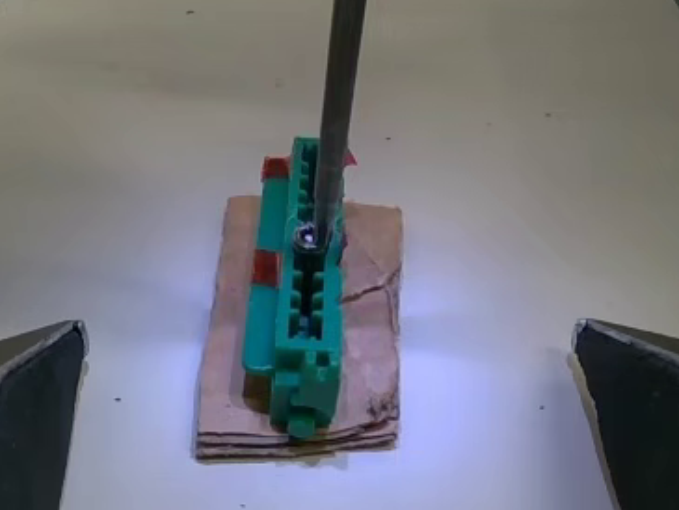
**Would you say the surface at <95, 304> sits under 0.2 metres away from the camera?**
Yes

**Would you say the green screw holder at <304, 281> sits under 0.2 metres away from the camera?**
Yes

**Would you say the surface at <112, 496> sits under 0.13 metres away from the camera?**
Yes

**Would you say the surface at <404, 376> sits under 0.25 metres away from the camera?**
Yes

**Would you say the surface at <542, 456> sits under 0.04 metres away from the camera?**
No

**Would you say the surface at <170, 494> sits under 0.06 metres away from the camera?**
No

